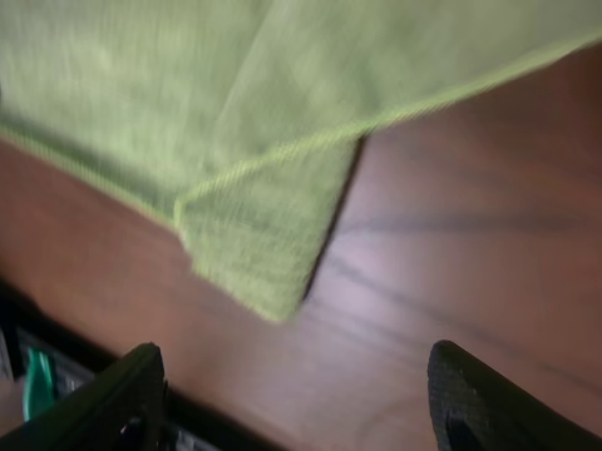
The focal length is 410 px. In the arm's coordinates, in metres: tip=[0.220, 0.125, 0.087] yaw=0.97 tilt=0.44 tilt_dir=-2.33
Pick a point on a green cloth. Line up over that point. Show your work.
Green cloth: pixel (201, 102)
Spot straight below the gripper: (388, 231)
Error right in the picture ≈ -0.096 m
Error up in the picture ≈ 0.052 m
Picture right, in the arm's axes = (cos(yaw), sin(yaw)) = (cos(0.97), sin(0.97)) = (0.565, 0.825)
Picture up, in the arm's axes = (-sin(yaw), cos(yaw)) = (-0.825, 0.565)
Move = error right · picture right + error up · picture up = -0.096 · (0.565, 0.825) + 0.052 · (-0.825, 0.565) = (-0.097, -0.050) m
Goal = tip + move = (0.220, 0.125) + (-0.097, -0.050) = (0.123, 0.075) m
Length of the move = √((-0.097)² + (-0.050)²) = 0.109 m
Already lined up (within 0.02 m)? 0.109 ≥ 0.02, so no
